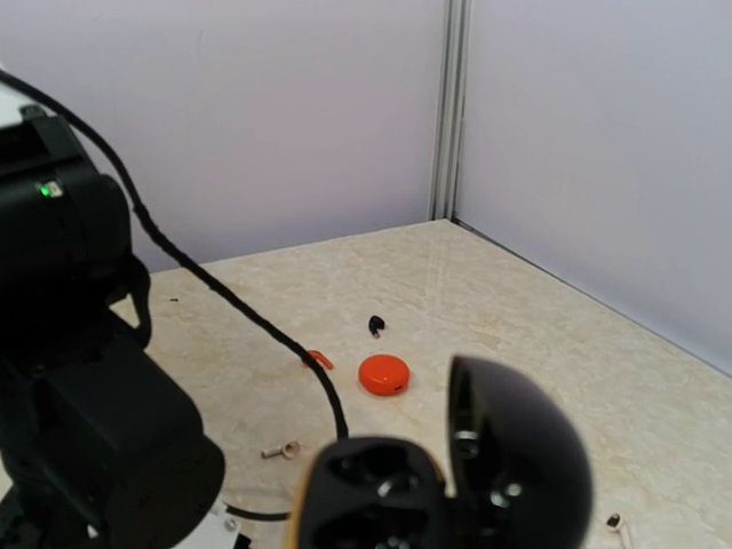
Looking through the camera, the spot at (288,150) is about 84.6 centimetres away.
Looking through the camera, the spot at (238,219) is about 85.0 centimetres away.
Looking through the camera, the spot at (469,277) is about 78.1 centimetres away.
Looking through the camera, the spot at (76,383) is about 19.4 centimetres away.
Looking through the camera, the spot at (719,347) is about 61.7 centimetres away.
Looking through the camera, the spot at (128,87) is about 69.5 centimetres away.
